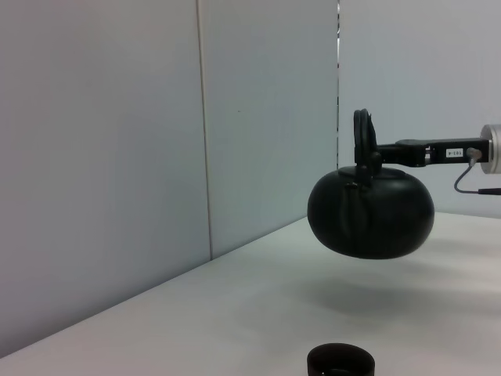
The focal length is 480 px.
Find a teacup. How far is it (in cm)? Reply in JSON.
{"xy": [340, 361], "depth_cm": 39.0}
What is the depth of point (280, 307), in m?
0.527
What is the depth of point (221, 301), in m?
0.551
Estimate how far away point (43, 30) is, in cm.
46.1
